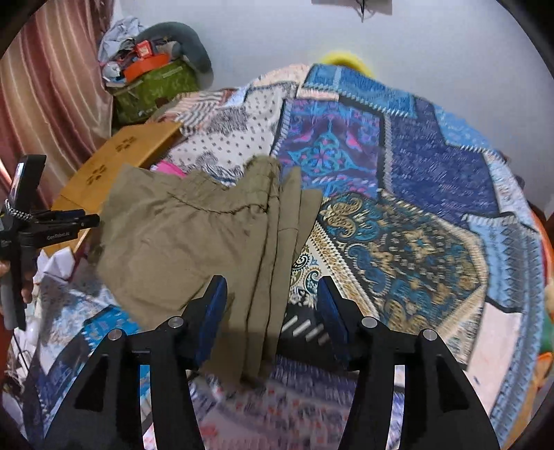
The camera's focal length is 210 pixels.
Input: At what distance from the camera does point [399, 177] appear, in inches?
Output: about 11.1 in
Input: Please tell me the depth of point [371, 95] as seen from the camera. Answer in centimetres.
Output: about 37.2 cm
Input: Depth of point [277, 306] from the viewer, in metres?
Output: about 0.138 m
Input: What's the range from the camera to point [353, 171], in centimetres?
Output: about 29.8 cm
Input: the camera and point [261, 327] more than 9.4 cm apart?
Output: yes
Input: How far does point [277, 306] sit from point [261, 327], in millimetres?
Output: about 19 mm
